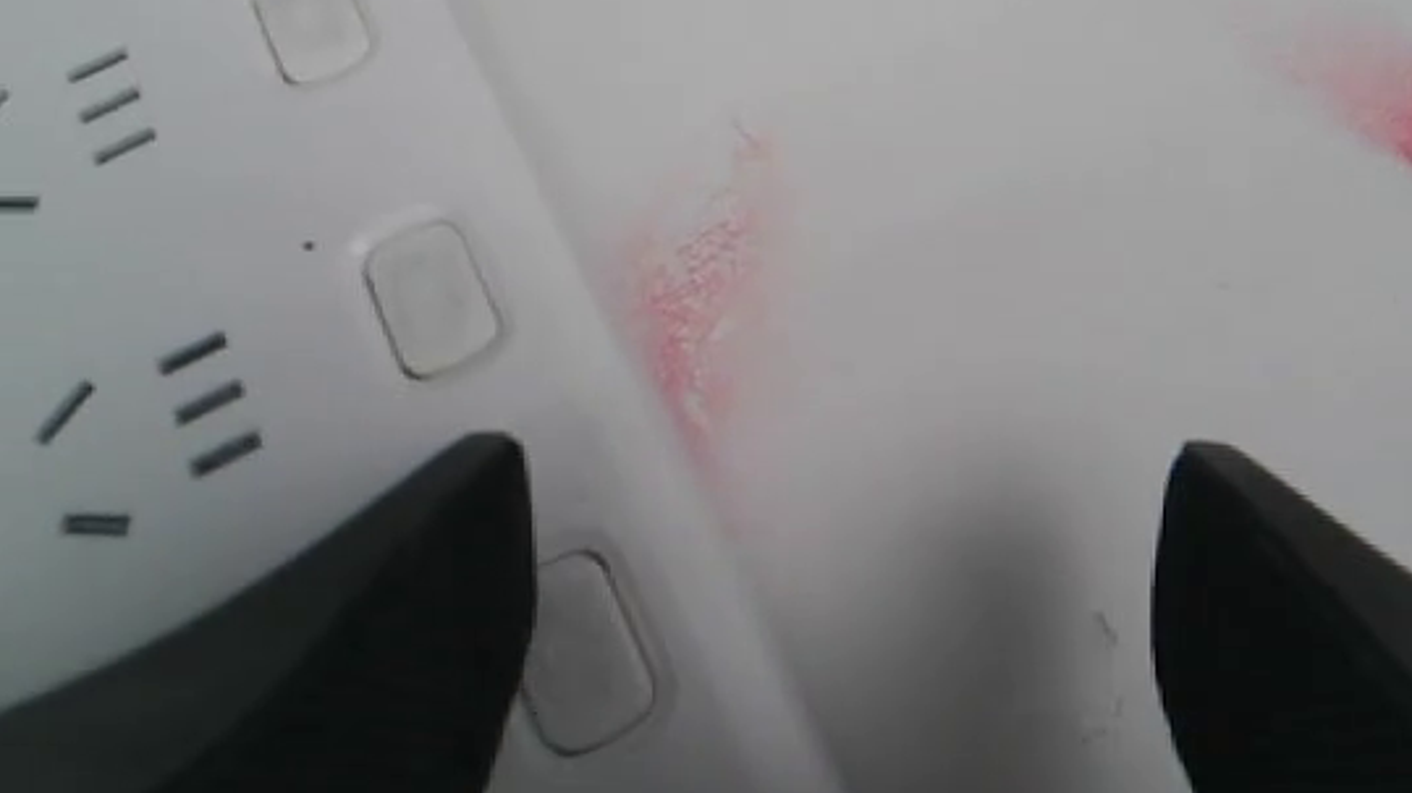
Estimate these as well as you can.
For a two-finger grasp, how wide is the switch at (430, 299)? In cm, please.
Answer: around 1.2 cm
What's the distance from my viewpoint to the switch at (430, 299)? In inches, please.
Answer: around 5.6 in
